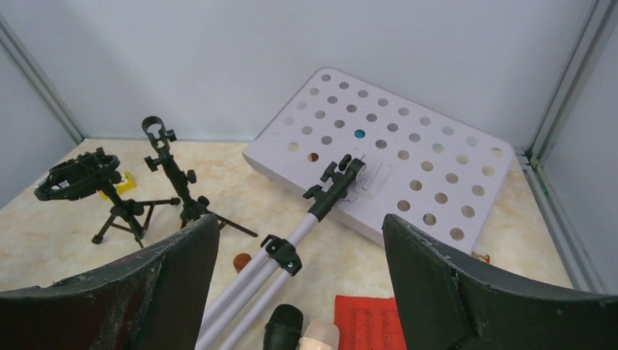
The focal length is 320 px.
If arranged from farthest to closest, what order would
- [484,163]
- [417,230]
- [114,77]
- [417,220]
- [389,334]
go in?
[114,77], [484,163], [417,220], [389,334], [417,230]

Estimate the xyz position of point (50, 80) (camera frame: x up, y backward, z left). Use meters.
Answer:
(0.253, -0.815, 0.677)

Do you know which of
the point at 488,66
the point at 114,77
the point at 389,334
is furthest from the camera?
the point at 114,77

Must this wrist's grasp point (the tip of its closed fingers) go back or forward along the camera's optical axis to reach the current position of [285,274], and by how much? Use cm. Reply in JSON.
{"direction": "forward", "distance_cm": 26.1}

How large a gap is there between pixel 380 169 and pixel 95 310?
19.53 inches

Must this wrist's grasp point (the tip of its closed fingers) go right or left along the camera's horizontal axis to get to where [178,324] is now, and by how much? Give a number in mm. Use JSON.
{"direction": "left", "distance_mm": 38}

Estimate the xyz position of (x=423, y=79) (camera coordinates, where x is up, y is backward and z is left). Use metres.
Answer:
(0.196, -0.626, -0.227)

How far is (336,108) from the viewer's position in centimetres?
60.1

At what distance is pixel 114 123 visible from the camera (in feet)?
2.873

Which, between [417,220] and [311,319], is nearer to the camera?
[311,319]

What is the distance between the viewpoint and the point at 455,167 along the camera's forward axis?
51.9 centimetres

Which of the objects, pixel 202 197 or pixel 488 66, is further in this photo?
pixel 488 66

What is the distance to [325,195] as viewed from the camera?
1.507 feet

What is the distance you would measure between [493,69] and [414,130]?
198 mm

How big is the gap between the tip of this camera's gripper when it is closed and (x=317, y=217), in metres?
0.301

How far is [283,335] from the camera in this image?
1.270ft

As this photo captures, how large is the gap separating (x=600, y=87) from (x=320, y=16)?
1.554 feet

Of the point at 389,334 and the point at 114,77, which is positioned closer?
the point at 389,334

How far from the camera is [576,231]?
51.7cm

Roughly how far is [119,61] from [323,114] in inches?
20.40

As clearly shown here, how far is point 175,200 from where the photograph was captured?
63.9 cm

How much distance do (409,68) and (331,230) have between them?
13.79 inches

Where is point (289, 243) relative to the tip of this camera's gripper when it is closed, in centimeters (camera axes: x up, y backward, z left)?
(-6.9, -27.8, 2.2)

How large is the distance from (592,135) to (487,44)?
226 mm

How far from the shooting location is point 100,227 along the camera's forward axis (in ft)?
2.055

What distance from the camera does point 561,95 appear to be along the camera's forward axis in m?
0.573

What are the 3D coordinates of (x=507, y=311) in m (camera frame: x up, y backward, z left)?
(-0.026, -0.059, -0.038)
